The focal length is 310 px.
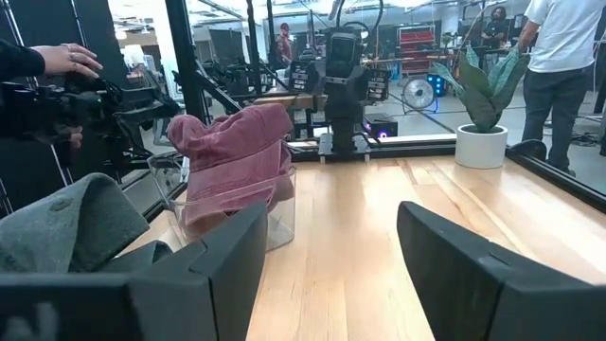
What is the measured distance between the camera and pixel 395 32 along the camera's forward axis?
12.835 feet

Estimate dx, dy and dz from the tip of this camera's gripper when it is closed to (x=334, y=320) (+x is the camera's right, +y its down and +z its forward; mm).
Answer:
(22, 129, 194)

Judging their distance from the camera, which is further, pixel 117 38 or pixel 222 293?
pixel 117 38

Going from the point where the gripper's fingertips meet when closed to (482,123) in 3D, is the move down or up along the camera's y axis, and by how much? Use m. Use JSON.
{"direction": "up", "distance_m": 0.121}

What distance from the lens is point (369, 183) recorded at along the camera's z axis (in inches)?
24.03

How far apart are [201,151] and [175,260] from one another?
1.124 ft

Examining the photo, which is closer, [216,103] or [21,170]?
[216,103]

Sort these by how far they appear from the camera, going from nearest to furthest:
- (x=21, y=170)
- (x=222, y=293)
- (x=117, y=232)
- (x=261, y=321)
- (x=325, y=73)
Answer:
(x=222, y=293) < (x=117, y=232) < (x=261, y=321) < (x=325, y=73) < (x=21, y=170)

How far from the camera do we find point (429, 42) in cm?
388.4

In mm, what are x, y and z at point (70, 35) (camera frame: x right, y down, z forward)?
(-1936, -1144, 2541)

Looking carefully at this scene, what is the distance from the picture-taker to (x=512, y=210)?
1.568 feet

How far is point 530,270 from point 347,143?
700 millimetres

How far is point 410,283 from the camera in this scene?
1.120 ft

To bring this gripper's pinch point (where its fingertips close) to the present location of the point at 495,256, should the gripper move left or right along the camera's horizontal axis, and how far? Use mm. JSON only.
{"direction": "right", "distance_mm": 33}

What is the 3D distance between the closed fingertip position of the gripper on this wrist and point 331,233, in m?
0.352

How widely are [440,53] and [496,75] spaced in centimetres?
381.9

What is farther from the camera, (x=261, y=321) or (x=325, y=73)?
(x=325, y=73)

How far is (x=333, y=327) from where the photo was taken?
0.972ft

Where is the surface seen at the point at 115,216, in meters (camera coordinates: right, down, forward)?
(-0.111, 0.027, 0.182)

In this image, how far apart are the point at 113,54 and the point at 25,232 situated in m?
3.497

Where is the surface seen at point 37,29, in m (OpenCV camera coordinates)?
(-2.004, -1.079, 2.305)

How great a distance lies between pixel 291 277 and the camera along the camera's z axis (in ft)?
1.211

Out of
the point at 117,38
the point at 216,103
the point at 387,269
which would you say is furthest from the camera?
the point at 117,38

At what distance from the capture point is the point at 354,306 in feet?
1.043

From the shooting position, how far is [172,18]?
67.1cm

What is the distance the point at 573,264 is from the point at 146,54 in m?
3.959

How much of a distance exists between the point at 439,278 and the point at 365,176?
573 mm
